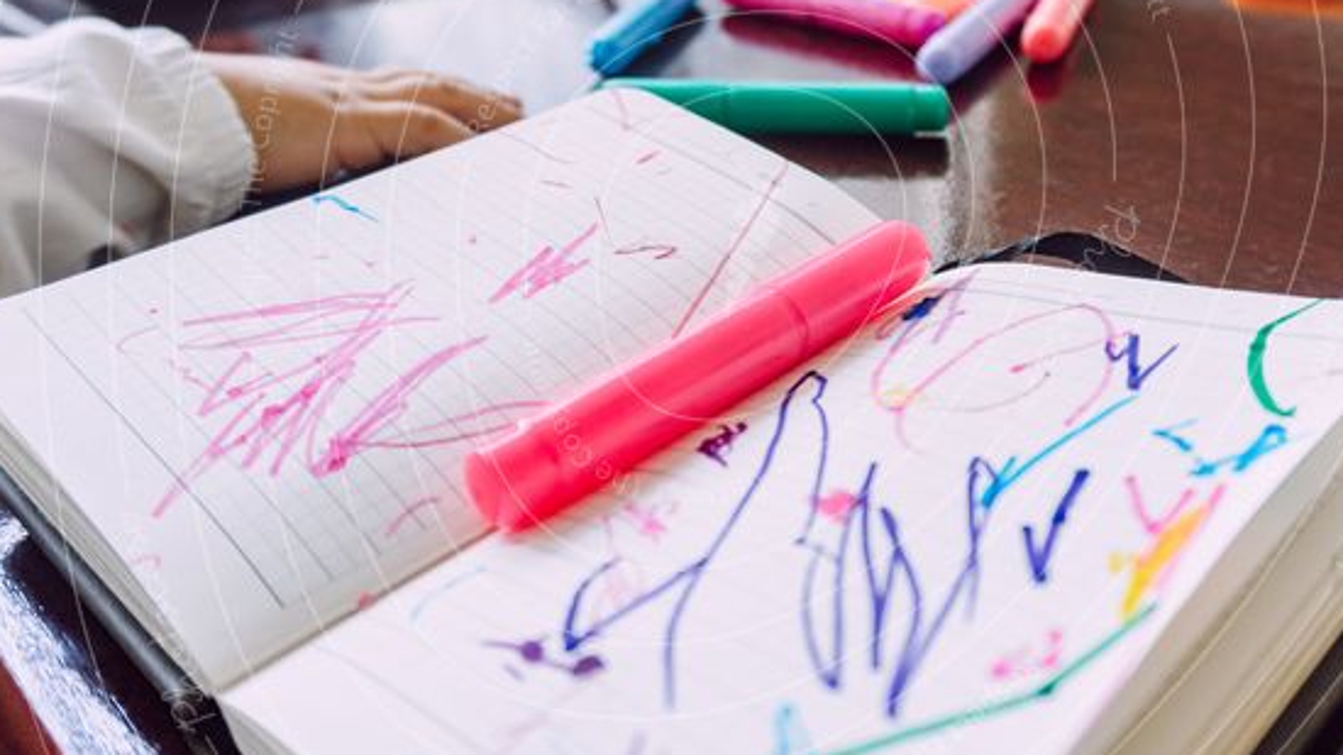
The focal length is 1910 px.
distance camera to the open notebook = 36.1 centimetres
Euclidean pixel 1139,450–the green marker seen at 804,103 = 23.3 centimetres
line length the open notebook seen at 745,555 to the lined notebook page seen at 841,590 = 2.2 centimetres
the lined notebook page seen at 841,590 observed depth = 34.9 centimetres
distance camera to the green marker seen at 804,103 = 57.8 centimetres
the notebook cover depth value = 35.8 centimetres
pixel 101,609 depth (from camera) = 37.5 centimetres
